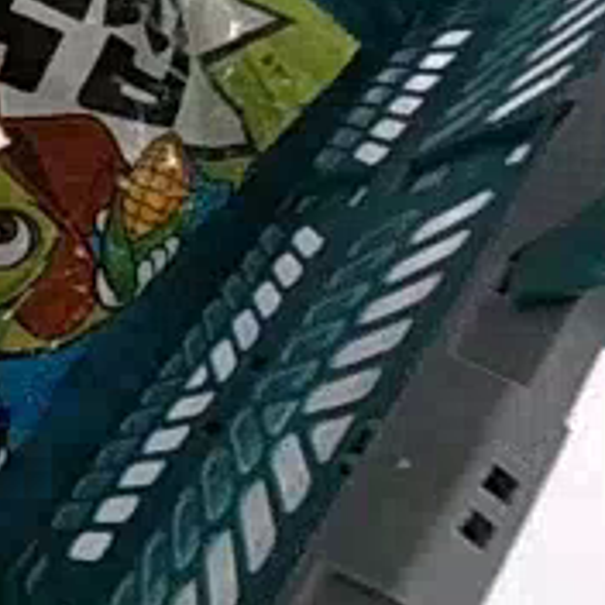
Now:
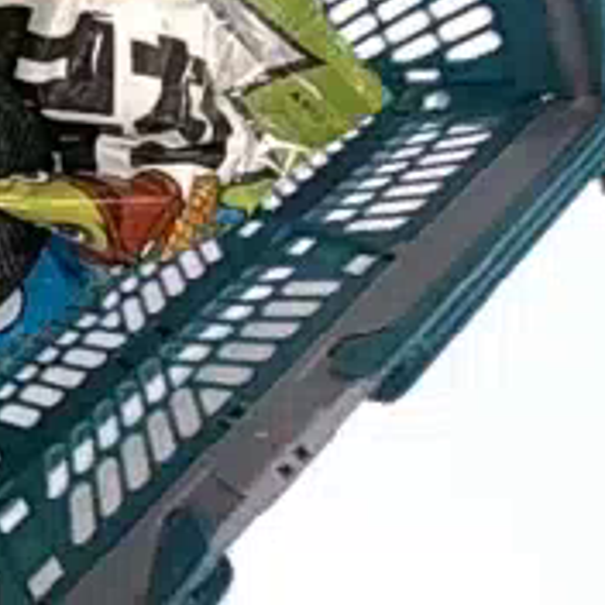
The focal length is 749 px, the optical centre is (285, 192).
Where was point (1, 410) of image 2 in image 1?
[74, 545]
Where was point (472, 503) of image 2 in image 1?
out of view
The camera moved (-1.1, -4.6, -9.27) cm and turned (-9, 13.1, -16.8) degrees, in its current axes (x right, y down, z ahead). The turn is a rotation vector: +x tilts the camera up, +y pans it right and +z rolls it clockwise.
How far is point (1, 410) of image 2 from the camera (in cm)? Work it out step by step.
In image 1: (74, 545)
Lens distortion: small
With the camera's turn undone = (74, 545) rotated by (9, -13.1, 16.8) degrees = (-192, 337)
Disparity in x = -192 - 1 = -193 px
Pixels from centre = -192 - 285 = -477 px
Depth = (focal length × move right - pixels from centre × move ahead) / disparity = (749 × (-1.1) - (-477) × (-9.27)) / (-193) = (-823.9 - 4421.79) / (-193) = -5245.69 / (-193) = 27.2 cm
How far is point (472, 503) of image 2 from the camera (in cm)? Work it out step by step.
In image 1: out of view, so can't triangulate
Depth ≈ 48.9 cm
